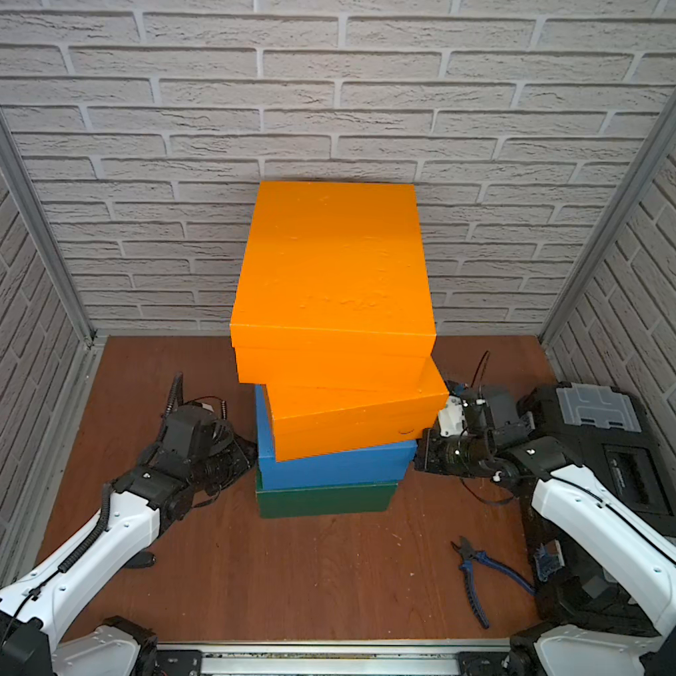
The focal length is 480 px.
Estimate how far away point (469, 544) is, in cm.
88.9
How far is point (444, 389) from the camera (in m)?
0.68
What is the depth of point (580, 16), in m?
0.74
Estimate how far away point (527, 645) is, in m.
0.66
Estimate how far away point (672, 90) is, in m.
0.82
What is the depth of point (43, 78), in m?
0.82
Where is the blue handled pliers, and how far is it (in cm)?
(469, 555), 87.2 cm
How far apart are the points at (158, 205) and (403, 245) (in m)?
0.56
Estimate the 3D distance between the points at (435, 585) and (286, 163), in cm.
83.0
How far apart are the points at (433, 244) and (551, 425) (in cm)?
46.6
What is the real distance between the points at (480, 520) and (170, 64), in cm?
98.0
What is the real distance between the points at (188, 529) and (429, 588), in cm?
44.9
